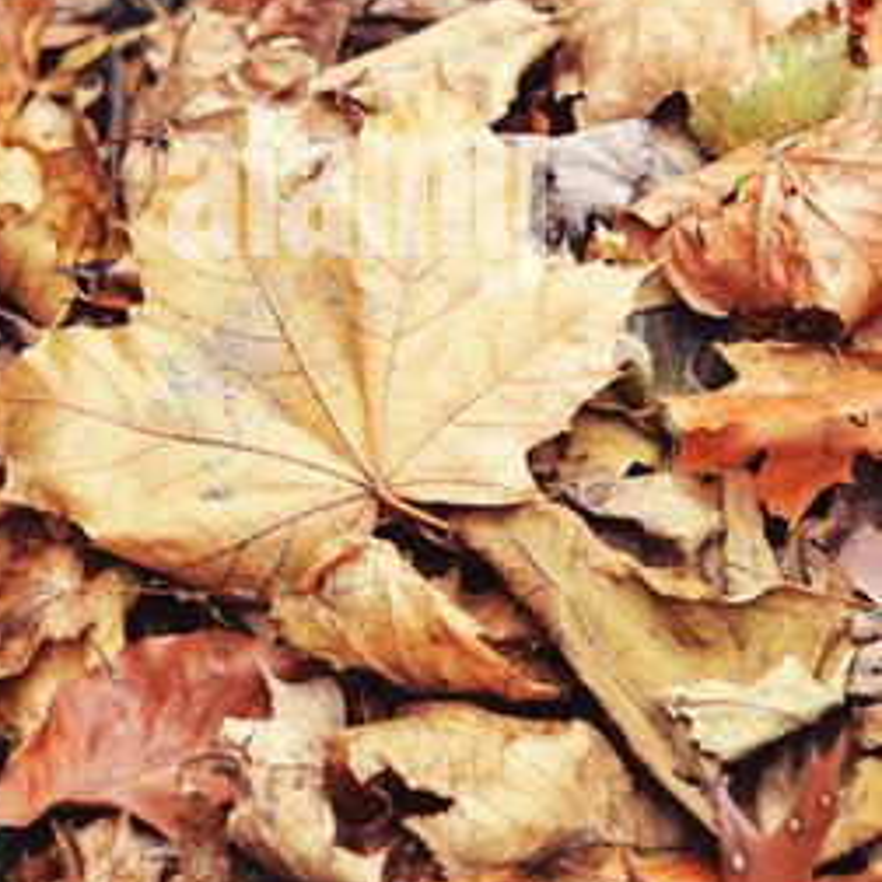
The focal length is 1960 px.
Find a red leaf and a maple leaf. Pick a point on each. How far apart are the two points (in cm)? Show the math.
Red leaf: at (141, 729), depth ≈ 43.3 cm
Maple leaf: at (313, 369), depth ≈ 44.9 cm
Offset in the image plane ≈ 8.7 cm
Depth offset = 44.9 - 43.3 = 1.6 cm
Distance = √(offset in the image plane² + depth offset²) = √(8.7² + 1.6²) = 8.8 cm
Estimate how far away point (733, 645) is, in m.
0.422
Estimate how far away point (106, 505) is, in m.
0.444
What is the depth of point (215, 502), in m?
0.441
